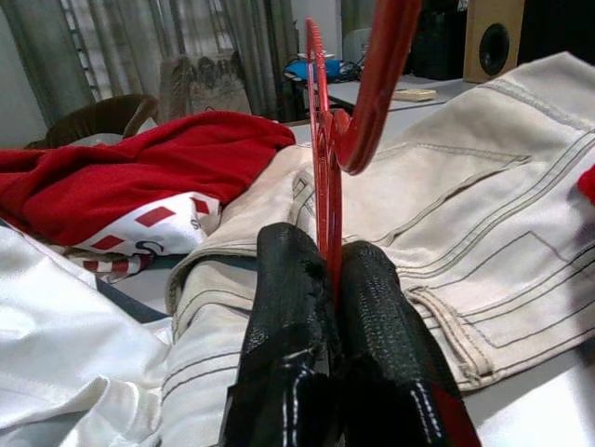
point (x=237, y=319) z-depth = 16.2cm
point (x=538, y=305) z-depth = 19.5cm
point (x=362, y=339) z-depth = 6.3cm
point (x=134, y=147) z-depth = 34.3cm
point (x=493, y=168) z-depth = 27.8cm
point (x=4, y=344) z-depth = 16.3cm
